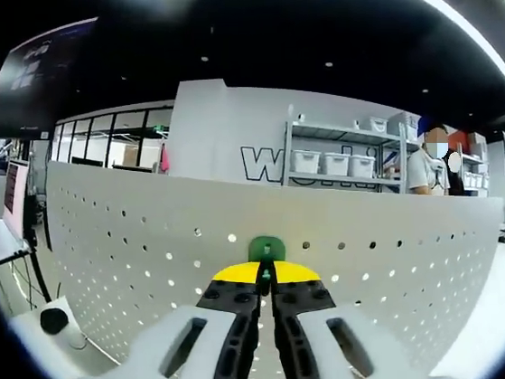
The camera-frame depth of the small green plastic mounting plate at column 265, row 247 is 0.12 m.
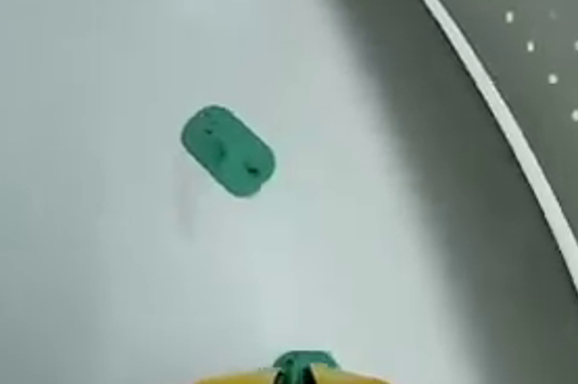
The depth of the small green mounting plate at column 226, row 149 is 0.18 m.
